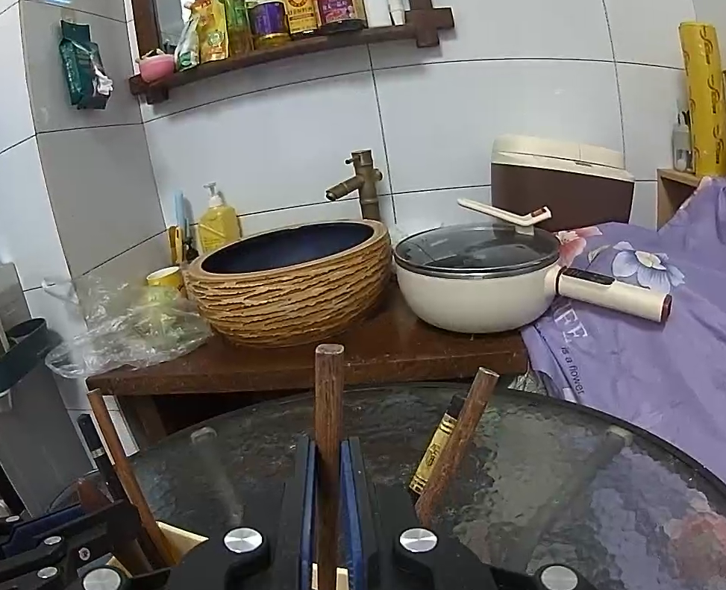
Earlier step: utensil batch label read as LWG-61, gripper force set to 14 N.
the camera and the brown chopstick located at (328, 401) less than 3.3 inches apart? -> No
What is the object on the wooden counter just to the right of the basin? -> It is a cream-colored pan with a glass lid.
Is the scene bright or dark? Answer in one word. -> Bright
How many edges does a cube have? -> Twelve edges
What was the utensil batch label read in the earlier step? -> The utensil batch label was LWG-61.
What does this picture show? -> A gripper holds a brown stick over a round glass table, with a textured brown basin, a cream pan and a purple cloth in a white-tiled room.
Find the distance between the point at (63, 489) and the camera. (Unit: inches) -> 32.2 inches from the camera.
